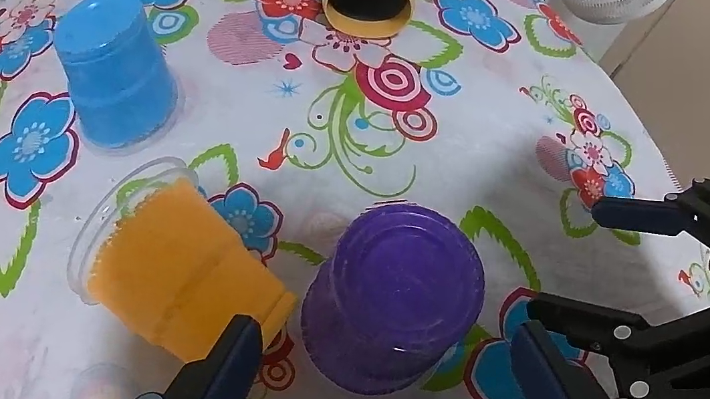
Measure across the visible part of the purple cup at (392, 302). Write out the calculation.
Real size ≈ 4.8 cm
Edge pixels: (331, 256), (451, 347)
Apparent size = √((451 − 331)² + (347 − 256)²) = 151 px
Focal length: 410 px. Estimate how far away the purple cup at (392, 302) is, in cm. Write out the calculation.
Depth = focal length × real size ÷ apparent size = 410 × 4.8 ÷ 151 = 13.0 cm
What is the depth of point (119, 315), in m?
0.135
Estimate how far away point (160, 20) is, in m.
0.264
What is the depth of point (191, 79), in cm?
24.4
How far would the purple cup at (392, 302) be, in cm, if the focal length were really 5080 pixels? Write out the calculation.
Depth = focal length × real size ÷ apparent size = 5080 × 4.8 ÷ 151 = 161.5 cm
